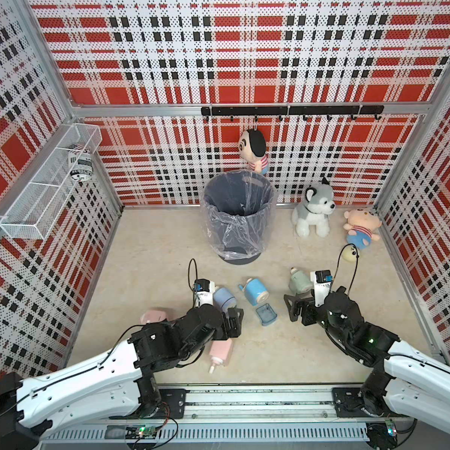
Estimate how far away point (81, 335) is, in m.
0.878
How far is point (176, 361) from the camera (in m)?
0.528
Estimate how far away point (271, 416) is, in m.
0.741
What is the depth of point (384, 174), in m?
1.150
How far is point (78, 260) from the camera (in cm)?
97.8
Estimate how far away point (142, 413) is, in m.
0.640
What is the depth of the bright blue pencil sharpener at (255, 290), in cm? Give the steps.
Opposite edges: (247, 279), (263, 302)
Physical size: about 8.9 cm
Size in the image = sqrt((263 - 247)^2 + (302 - 279)^2) = 28 px
Focal length: about 270 px
Distance from the camera = focal length * physical size / size in the image = 270 * 8.9 / 28 = 85.8 cm
